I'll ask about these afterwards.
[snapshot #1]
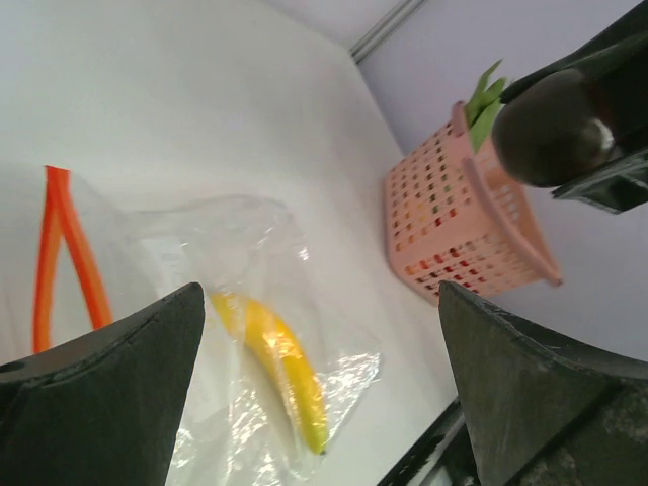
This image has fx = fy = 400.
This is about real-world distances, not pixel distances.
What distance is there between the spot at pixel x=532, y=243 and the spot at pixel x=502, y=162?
433 mm.
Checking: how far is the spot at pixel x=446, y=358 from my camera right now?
563 mm.
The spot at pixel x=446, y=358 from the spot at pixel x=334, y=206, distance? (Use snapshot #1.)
270 mm.
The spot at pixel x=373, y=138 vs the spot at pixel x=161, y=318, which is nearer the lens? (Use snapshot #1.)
The spot at pixel x=161, y=318.
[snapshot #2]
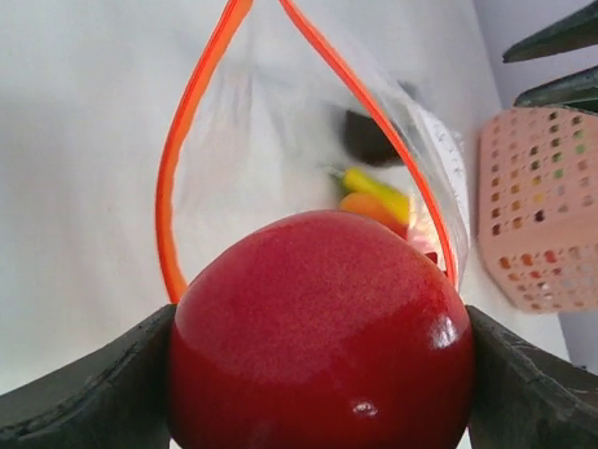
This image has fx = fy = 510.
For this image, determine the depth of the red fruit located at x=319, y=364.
94 mm.
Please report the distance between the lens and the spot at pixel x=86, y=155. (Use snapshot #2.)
222 mm.
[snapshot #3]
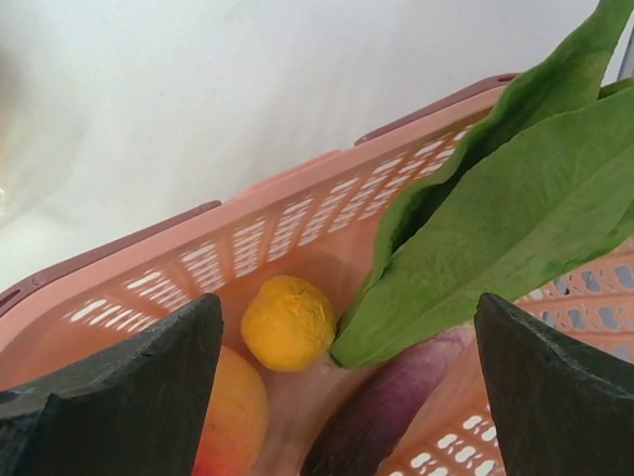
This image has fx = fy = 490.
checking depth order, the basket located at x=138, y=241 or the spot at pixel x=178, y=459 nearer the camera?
The spot at pixel x=178, y=459.
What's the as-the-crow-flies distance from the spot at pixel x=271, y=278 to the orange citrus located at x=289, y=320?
32 mm.
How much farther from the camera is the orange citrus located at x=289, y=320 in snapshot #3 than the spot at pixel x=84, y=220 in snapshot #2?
65 mm.
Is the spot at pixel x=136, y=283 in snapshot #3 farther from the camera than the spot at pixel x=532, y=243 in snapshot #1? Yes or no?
No.
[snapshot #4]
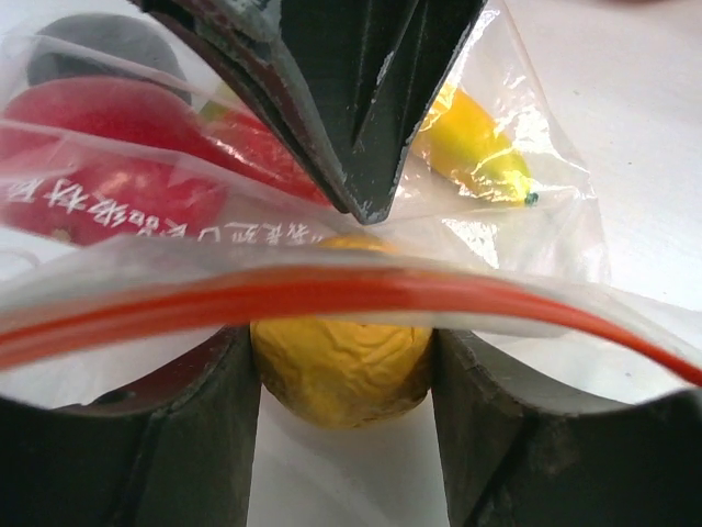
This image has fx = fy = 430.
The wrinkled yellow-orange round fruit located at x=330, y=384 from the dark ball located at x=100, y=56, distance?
166 mm.
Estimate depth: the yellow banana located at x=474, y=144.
169 mm.
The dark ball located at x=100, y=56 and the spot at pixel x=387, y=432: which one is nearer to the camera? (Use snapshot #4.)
The spot at pixel x=387, y=432.
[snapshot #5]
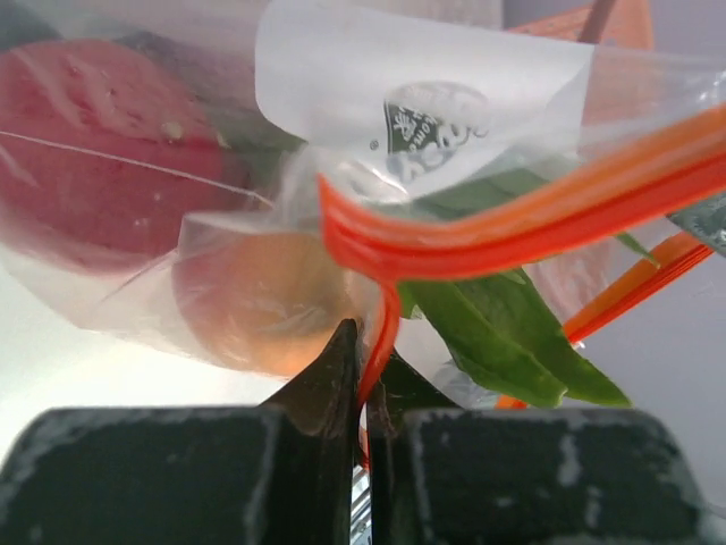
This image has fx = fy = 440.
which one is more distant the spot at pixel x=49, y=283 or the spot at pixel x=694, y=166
The spot at pixel x=49, y=283.
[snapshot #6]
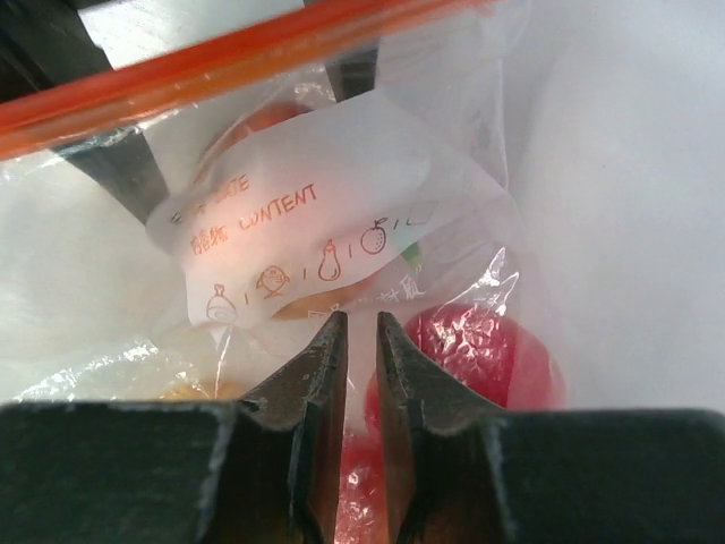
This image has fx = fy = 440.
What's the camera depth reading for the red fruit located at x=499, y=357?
167 mm.
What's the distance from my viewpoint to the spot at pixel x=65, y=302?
188 mm.
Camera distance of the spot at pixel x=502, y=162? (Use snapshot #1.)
218 mm.
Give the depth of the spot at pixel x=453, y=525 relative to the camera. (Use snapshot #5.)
29 mm.
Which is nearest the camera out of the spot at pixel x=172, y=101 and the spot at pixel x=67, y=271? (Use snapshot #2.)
The spot at pixel x=67, y=271.
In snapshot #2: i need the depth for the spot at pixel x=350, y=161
382 mm.
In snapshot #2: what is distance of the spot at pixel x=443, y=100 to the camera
577 mm.
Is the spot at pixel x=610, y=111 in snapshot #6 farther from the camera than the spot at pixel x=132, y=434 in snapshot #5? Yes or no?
Yes.
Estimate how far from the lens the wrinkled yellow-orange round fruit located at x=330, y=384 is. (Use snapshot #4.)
107 mm.
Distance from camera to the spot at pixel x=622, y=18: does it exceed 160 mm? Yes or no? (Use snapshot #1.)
Yes.
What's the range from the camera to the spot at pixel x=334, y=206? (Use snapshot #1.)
536 mm.
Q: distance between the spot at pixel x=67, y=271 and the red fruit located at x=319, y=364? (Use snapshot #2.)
143 mm.
